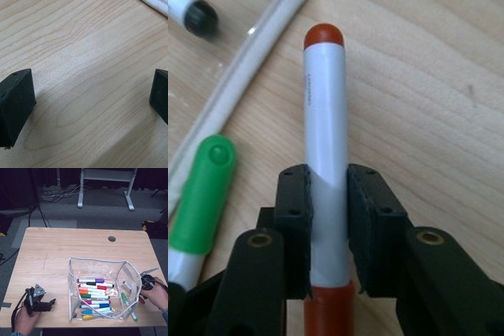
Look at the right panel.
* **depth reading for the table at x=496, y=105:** 5.0 inches
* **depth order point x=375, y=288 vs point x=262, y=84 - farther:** point x=262, y=84
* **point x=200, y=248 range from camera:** 4.5 inches
